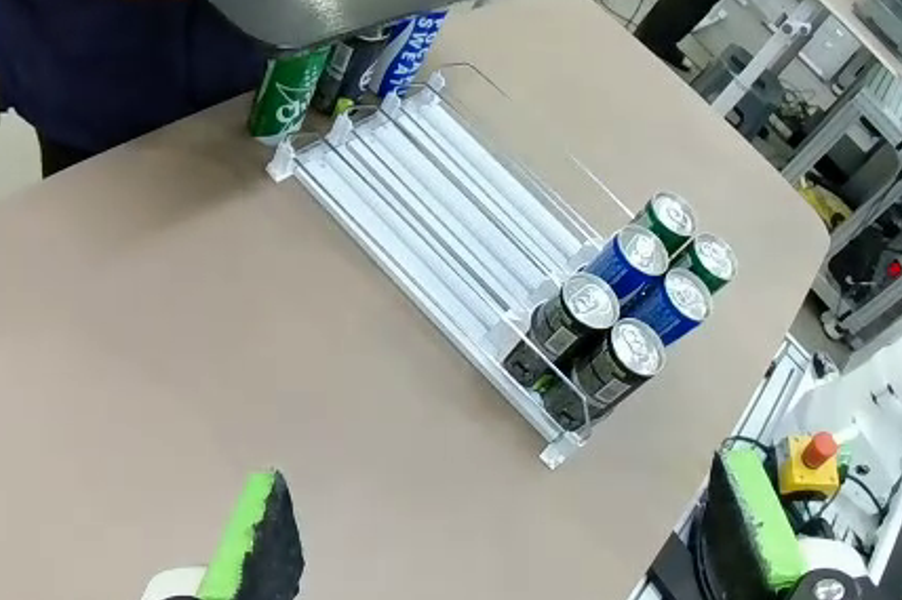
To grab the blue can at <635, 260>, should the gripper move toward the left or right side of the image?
right
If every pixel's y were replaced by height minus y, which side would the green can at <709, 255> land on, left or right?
right
